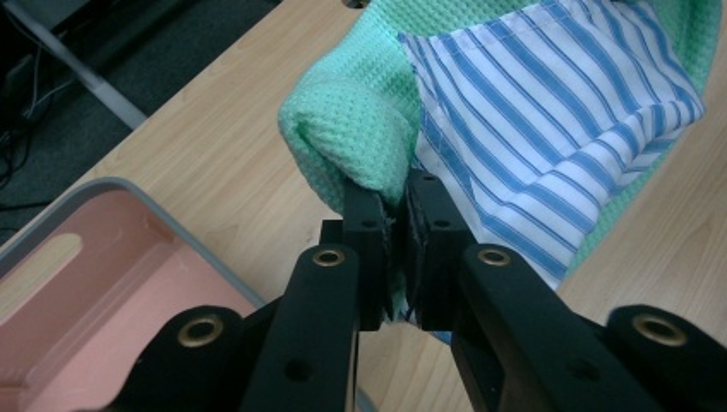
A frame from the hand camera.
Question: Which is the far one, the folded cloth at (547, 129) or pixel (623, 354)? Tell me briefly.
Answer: The folded cloth at (547, 129) sits farther back.

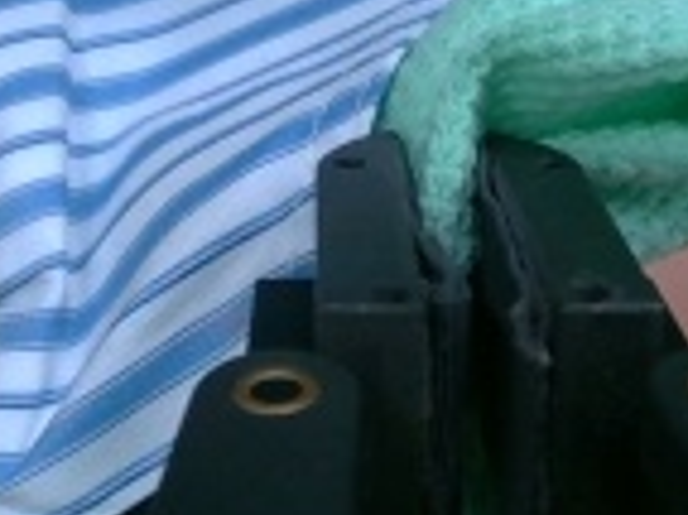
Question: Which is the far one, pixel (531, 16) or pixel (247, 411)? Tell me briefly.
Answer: Pixel (531, 16) sits farther back.

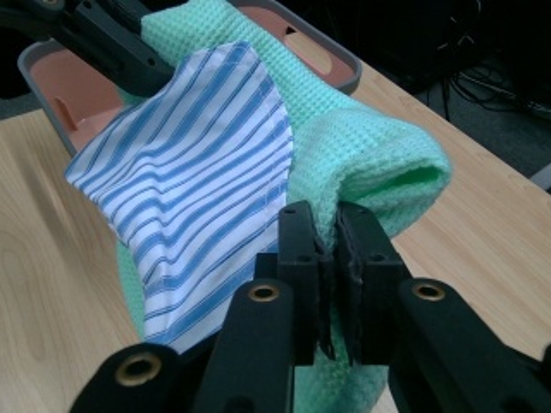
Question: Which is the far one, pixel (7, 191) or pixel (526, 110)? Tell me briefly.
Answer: Pixel (526, 110) sits farther back.

